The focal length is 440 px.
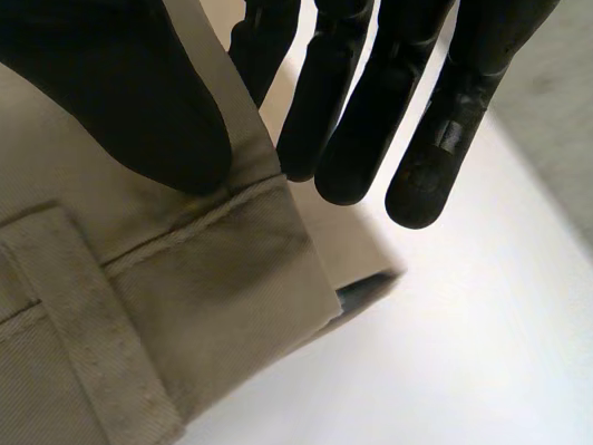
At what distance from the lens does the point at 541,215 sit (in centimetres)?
55.2

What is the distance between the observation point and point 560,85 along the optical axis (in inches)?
21.76

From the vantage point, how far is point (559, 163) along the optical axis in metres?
0.577

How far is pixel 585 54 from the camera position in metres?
0.528

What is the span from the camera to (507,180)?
1.775 ft

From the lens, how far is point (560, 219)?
57.6 centimetres

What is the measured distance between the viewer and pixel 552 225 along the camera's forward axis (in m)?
0.554

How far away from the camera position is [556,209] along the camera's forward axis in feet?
1.922
